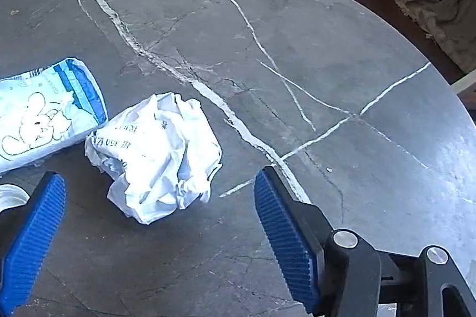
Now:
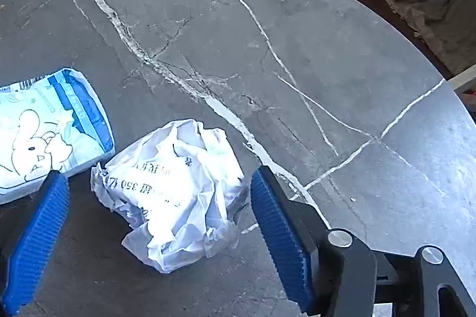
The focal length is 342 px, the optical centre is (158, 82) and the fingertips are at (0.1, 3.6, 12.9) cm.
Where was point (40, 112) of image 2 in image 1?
[46, 94]
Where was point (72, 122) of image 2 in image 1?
[72, 101]
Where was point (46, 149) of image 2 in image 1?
[50, 123]
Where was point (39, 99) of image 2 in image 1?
[45, 84]
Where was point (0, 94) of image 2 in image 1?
[13, 81]
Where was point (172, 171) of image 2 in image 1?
[149, 132]
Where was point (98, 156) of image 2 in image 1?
[92, 127]
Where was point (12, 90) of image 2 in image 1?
[23, 78]
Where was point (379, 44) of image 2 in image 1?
[365, 33]
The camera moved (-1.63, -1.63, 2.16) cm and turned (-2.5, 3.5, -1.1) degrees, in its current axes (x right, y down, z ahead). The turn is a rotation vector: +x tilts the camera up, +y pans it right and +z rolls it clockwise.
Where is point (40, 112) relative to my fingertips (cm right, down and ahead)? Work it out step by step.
Same point in image 1: (46, 94)
Lens distortion: small
With the camera's turn undone = (46, 94) rotated by (2.5, -3.5, 1.1) degrees = (22, 77)
Disparity in y = 77 − 112 = -35 px
Pixels from centre = 77 − 82 = -5 px
Depth = (focal length × move down − pixels from centre × move ahead) / disparity = (342 × (-1.63) − (-5) × 2.16) / (-35) = (-557.46 − (-10.8)) / (-35) = -546.66 / (-35) = 15.6 cm
Right of the camera ≈ -5.6 cm
Down from the camera ≈ 1.4 cm
Offset = (right, down, depth) − fingertips = (-5.6, 1.4, 15.6) − (0.1, 3.6, 12.9) = (-5.7, -2.2, 2.7) cm
Is that point where the fingertips would close? no
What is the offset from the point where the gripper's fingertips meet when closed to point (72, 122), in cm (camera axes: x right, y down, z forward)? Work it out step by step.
Same point in image 1: (72, 101)
Lens distortion: small
With the camera's turn undone = (72, 101) rotated by (2.5, -3.5, 1.1) degrees = (49, 84)
Disparity in y = 84 − 122 = -38 px
Pixels from centre = 84 − 82 = 2 px
Depth = (focal length × move down − pixels from centre × move ahead) / disparity = (342 × (-1.63) − 2 × 2.16) / (-38) = (-557.46 − 4.32) / (-38) = -561.78 / (-38) = 14.8 cm
Right of the camera = (x − centre x) × depth / focal length = (72 − 158) × 14.8 / 342 = -3.7 cm
Down from the camera = (y − centre y) × depth / focal length = (122 − 82) × 14.8 / 342 = 1.7 cm
Offset = (right, down, depth) − fingertips = (-3.7, 1.7, 14.8) − (0.1, 3.6, 12.9) = (-3.8, -1.9, 1.9) cm
Is that point where the fingertips would close? no
